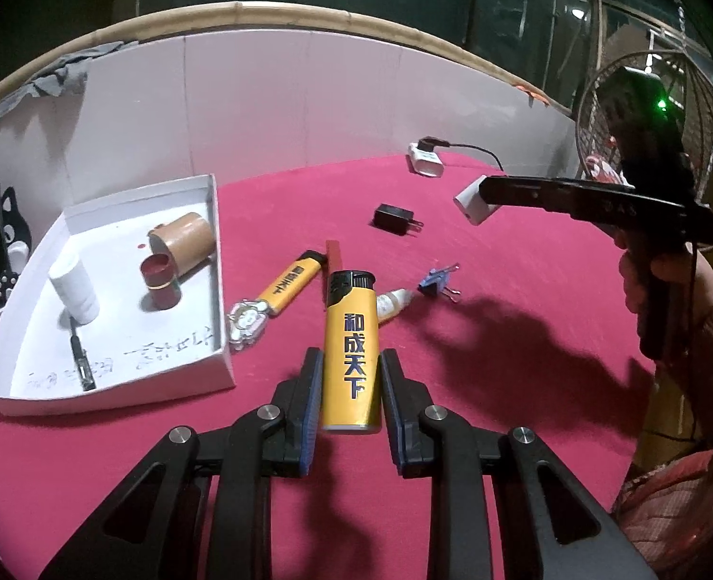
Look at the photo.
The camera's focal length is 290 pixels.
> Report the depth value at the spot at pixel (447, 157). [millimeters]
623
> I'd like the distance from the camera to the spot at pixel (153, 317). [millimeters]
205
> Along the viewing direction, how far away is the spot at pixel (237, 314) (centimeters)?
20
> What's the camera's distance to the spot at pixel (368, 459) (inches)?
6
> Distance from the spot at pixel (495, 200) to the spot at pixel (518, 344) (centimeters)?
13
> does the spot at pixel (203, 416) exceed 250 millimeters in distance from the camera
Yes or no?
No
